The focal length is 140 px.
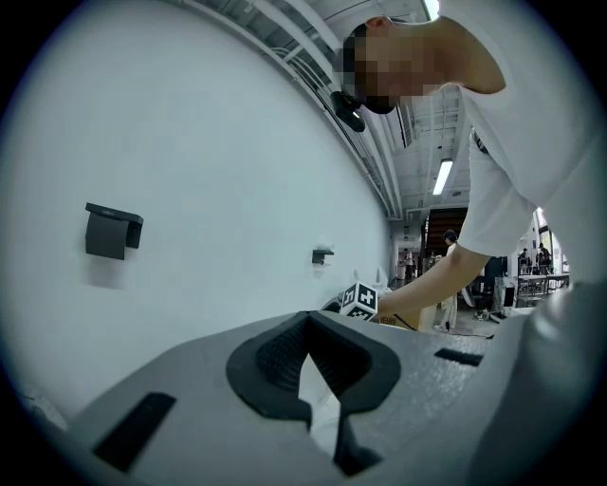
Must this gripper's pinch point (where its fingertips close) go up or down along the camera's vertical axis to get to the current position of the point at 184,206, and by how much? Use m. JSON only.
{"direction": "up", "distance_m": 0.189}

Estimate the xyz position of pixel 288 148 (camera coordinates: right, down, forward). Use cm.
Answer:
(-10.2, -64.7, 88.4)

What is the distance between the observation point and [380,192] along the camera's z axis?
276.5 cm

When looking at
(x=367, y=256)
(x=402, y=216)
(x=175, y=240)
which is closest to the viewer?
(x=175, y=240)

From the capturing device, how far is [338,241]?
4.622 feet

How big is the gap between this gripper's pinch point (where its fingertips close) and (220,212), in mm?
607

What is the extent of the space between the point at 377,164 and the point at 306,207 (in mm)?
1707

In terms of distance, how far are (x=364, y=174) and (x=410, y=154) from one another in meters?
0.90

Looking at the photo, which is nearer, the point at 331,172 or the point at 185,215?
the point at 185,215

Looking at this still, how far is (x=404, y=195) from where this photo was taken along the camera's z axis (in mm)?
3153

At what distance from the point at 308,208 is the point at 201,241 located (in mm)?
747

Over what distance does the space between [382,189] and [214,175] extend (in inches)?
122.07

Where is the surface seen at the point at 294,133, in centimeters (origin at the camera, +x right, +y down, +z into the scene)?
(-6.9, -82.4, 92.9)

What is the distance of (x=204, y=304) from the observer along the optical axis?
0.49 meters

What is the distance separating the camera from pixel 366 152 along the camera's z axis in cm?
180.1

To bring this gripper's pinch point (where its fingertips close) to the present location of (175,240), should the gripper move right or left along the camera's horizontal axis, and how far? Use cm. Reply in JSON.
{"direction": "left", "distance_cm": 47.5}

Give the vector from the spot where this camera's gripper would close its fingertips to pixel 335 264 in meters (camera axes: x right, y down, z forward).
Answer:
(0.298, 0.163, 1.248)

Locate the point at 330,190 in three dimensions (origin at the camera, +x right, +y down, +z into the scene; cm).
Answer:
(25.9, -50.0, 132.2)

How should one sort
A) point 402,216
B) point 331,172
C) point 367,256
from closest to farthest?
point 331,172
point 367,256
point 402,216

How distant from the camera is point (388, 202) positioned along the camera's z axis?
126.78 inches

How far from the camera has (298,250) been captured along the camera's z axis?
3.118 feet

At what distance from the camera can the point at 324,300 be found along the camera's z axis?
1.20 m

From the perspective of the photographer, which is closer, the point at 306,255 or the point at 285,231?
the point at 285,231

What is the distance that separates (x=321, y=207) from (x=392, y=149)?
1.57m

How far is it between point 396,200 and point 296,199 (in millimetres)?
3118

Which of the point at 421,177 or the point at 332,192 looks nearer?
the point at 332,192

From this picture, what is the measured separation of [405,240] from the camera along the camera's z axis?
15.892 feet
